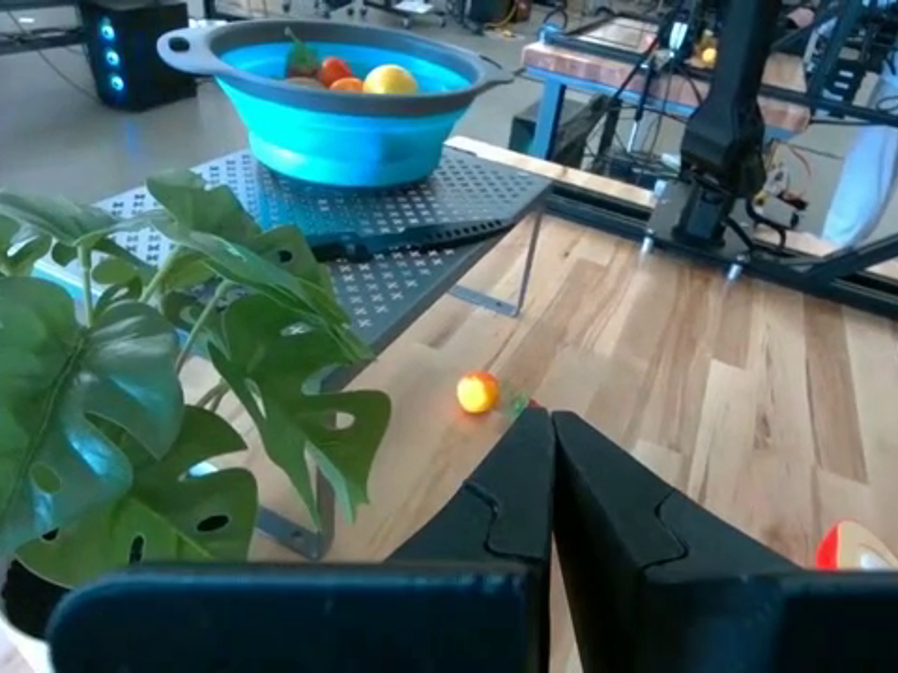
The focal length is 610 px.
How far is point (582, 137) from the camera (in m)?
2.460
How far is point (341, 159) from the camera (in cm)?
40.6
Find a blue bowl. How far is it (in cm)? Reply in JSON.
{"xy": [343, 139], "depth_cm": 39.0}
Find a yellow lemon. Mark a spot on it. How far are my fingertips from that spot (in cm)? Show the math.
Where the fingertips would meet: pixel (546, 447), depth: about 11.0 cm
Yellow lemon: pixel (384, 77), depth: about 44.0 cm
Ahead = object depth - fingertip depth = 44.0 - 11.0 = 33.0 cm
Right of the fingertips: about -8.7 cm
Down from the fingertips: about -21.2 cm
Straight-line distance = sqrt(ahead^2 + right^2 + down^2) = sqrt(33.0^2 + (-8.7)^2 + (-21.2)^2) = 40.2 cm
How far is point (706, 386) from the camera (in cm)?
54.4
